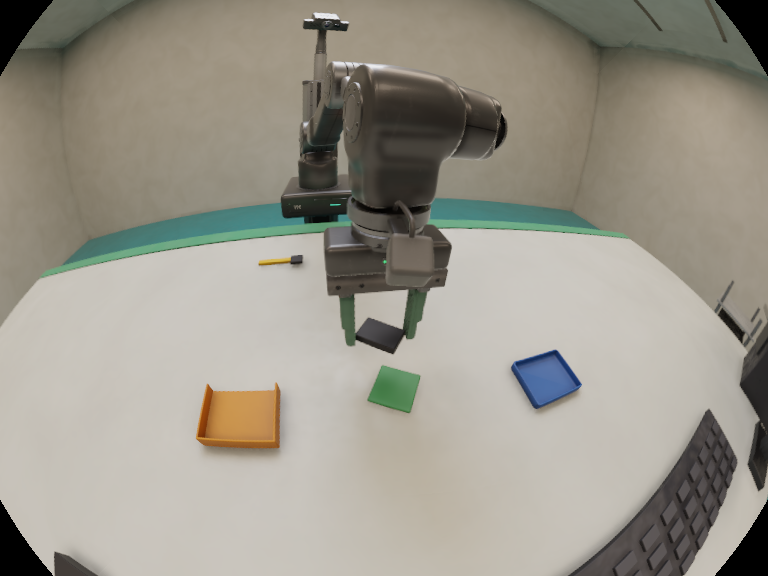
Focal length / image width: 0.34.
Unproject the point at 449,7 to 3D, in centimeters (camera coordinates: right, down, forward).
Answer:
(84.7, -362.8, 194.3)

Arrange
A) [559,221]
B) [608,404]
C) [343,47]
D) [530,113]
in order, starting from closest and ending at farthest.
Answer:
1. [608,404]
2. [343,47]
3. [530,113]
4. [559,221]

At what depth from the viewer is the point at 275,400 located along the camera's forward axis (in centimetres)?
27.0

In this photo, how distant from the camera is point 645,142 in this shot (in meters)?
2.225

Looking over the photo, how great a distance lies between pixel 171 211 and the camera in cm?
283.1

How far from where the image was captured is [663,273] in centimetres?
69.4

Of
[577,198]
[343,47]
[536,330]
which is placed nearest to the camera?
[536,330]

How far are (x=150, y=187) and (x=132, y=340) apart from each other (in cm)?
391.4

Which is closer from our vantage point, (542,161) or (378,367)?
(378,367)

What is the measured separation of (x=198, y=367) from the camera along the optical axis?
12.19 inches

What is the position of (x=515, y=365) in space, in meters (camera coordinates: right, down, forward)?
(0.189, 0.111, 0.336)

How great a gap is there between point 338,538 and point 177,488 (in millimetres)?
188

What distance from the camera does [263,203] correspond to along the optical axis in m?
3.181

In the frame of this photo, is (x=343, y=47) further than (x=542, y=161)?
No

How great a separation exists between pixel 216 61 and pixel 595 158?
6.122m

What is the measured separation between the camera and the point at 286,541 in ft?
0.514

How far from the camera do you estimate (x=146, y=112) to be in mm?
1897

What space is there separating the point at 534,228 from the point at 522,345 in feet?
2.023

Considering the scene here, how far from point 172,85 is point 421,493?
419.3 centimetres

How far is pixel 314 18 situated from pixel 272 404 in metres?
1.200

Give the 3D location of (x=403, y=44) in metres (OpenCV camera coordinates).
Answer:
(0.240, -2.992, 2.265)

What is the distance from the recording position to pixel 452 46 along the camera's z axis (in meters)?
2.329

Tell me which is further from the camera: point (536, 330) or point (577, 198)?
point (577, 198)
